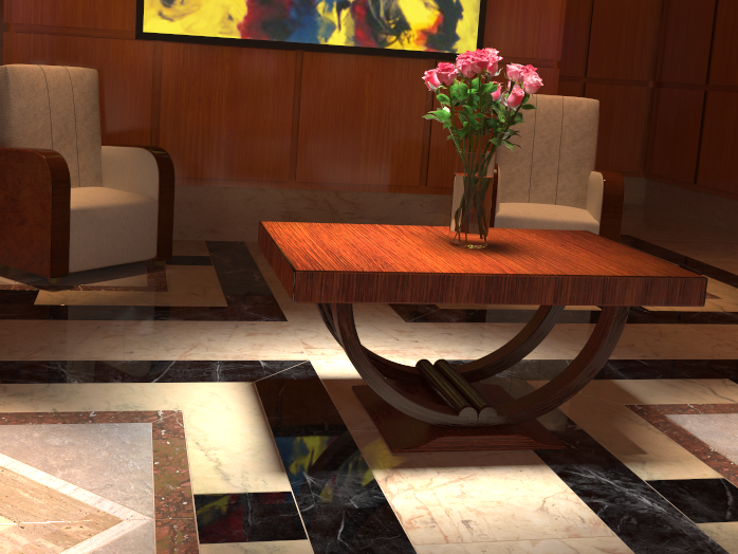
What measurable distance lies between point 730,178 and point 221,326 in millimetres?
4899

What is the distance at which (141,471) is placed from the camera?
2411 millimetres

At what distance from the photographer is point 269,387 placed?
10.1ft

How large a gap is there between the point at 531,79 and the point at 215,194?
306 cm

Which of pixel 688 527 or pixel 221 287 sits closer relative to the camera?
pixel 688 527

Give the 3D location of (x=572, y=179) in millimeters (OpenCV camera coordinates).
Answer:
(1113, -537, 5151)

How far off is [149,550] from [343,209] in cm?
368

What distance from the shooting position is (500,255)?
2.76m

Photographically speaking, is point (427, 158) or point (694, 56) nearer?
point (427, 158)

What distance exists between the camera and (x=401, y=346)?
3.65 metres

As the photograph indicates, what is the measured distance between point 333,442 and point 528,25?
3.63 meters

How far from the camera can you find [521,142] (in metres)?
5.15

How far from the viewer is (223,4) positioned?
16.5 ft

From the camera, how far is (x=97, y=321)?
366 cm

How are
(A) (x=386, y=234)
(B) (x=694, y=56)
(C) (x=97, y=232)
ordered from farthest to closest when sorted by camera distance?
(B) (x=694, y=56)
(C) (x=97, y=232)
(A) (x=386, y=234)

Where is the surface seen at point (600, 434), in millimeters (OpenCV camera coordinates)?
(697, 471, 2914)

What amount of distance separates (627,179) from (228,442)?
21.4 ft

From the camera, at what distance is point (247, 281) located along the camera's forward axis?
4.50 meters

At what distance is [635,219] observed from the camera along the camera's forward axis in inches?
296

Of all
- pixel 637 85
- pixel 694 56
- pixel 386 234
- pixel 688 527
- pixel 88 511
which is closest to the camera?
pixel 88 511

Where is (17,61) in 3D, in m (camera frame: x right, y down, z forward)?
(-1.90, -1.16, 4.92)

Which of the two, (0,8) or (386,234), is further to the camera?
(0,8)

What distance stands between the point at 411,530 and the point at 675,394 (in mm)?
1473
